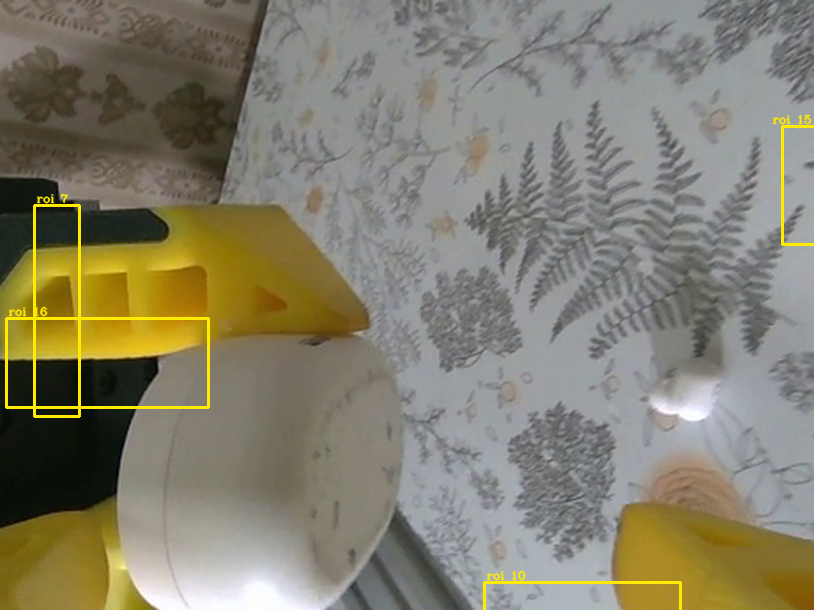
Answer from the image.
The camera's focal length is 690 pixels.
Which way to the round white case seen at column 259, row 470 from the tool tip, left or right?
left

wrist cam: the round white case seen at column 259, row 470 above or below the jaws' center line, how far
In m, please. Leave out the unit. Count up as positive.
0.008

